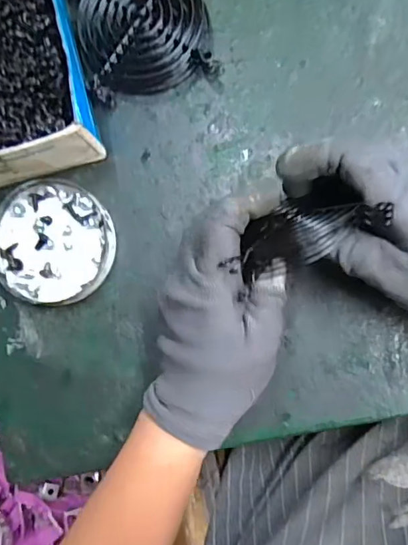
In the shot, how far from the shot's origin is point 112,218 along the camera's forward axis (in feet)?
1.17

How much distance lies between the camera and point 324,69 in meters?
0.34

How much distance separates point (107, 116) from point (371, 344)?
0.24m

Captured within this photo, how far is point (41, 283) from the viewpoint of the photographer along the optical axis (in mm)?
359

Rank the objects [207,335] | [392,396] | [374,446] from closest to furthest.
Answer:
[207,335] < [392,396] < [374,446]

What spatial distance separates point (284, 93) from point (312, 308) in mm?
151

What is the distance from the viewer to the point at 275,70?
350 millimetres

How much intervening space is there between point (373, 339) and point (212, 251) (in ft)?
0.43

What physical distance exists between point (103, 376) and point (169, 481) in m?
0.10

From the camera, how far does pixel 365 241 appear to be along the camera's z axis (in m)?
0.26

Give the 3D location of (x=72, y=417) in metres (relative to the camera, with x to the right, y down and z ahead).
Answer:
(-0.091, 0.101, 0.344)

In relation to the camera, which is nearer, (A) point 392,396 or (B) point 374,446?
(A) point 392,396

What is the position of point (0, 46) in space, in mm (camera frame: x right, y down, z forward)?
(-146, -162, 375)

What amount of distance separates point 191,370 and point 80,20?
0.838ft

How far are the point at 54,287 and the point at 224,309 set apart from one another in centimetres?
14.7

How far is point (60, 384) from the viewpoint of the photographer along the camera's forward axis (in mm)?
350

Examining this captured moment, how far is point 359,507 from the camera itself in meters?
0.27

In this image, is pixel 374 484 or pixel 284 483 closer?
pixel 374 484

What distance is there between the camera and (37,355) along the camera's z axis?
35.7 centimetres

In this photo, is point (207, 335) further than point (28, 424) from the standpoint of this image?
No

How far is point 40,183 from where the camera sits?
36.3 cm

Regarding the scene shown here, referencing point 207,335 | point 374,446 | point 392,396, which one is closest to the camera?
point 207,335

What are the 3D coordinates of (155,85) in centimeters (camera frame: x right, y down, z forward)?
(-3.4, -13.2, 36.2)
